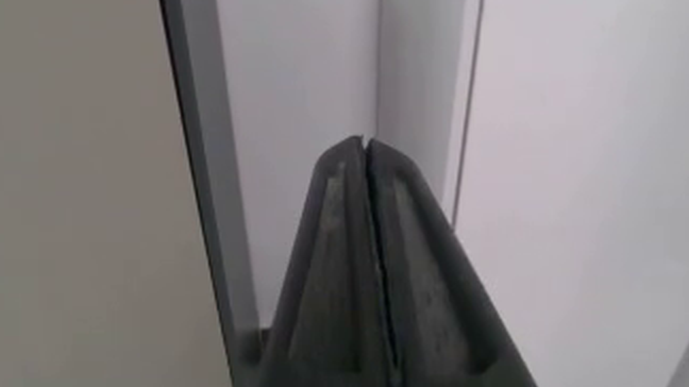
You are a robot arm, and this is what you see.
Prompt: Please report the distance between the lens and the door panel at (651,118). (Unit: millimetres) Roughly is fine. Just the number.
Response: 481

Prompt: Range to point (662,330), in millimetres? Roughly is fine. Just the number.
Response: 647

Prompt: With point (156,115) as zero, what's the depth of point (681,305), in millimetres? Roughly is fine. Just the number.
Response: 190

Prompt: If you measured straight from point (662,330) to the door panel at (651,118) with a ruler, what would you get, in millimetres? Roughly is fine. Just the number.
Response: 256

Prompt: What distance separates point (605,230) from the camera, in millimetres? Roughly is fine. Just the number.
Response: 550

